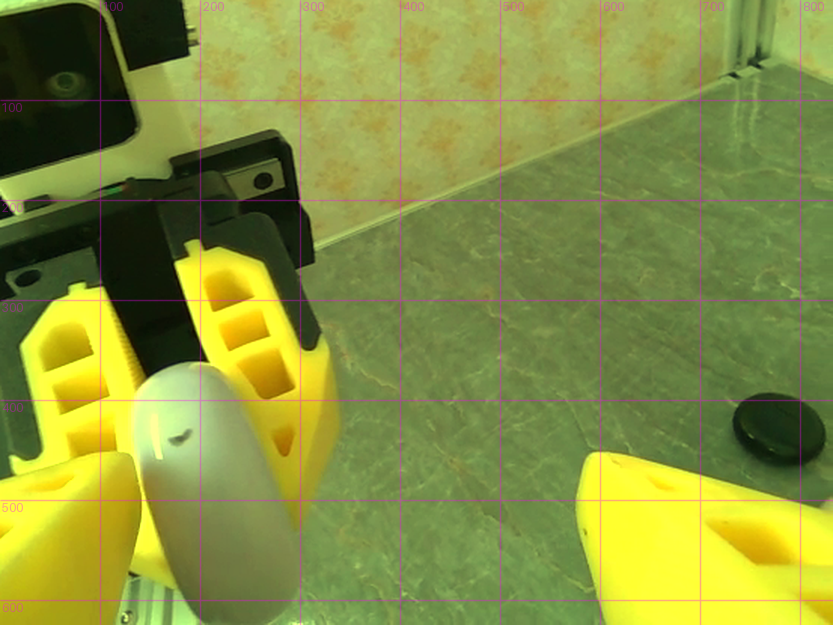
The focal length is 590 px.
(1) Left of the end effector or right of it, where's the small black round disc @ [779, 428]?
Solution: right
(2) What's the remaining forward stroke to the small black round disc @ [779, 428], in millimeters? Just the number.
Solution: 220
